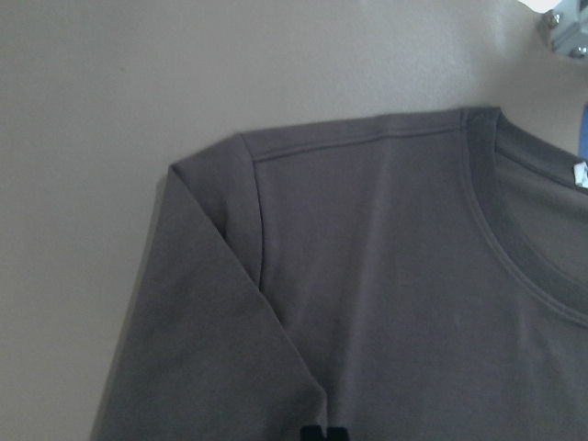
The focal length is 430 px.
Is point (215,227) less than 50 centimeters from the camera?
yep
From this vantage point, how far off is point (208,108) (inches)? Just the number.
9
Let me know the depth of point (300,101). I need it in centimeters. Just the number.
24
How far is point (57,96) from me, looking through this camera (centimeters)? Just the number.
22
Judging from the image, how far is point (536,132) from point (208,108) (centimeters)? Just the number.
20
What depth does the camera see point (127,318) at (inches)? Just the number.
8
